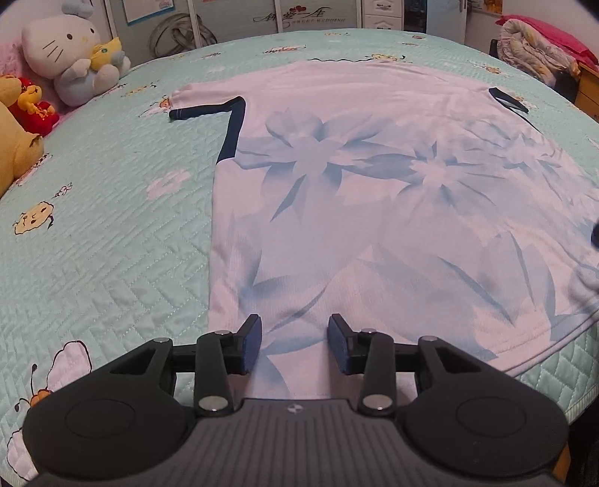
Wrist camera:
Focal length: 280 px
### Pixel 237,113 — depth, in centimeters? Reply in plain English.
Seen from the camera, pixel 237,113 lies at a depth of 35.1 centimeters.

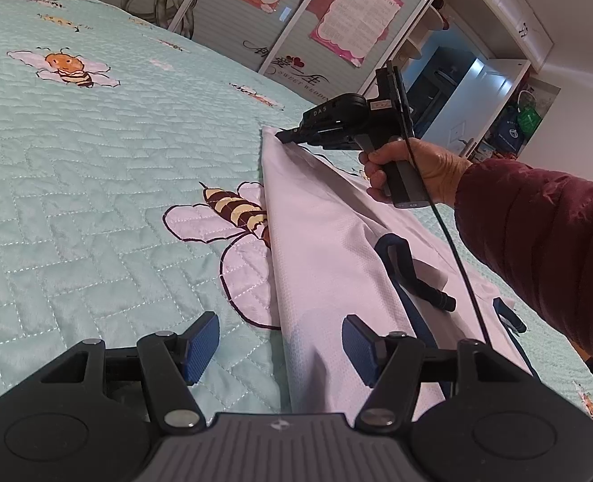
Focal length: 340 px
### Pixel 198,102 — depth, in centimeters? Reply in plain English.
Seen from the camera, pixel 198,102 lies at a depth of 42.2 centimeters.

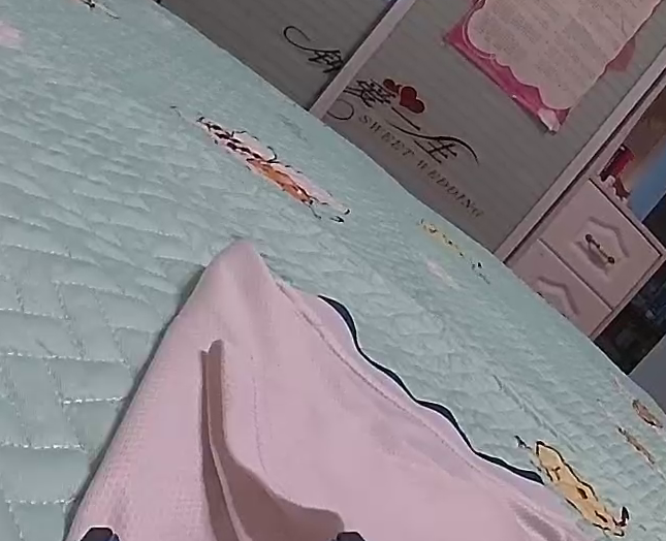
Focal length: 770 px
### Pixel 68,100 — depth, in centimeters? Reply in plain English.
Seen from the camera, pixel 68,100 lies at a depth of 39.7 centimeters.

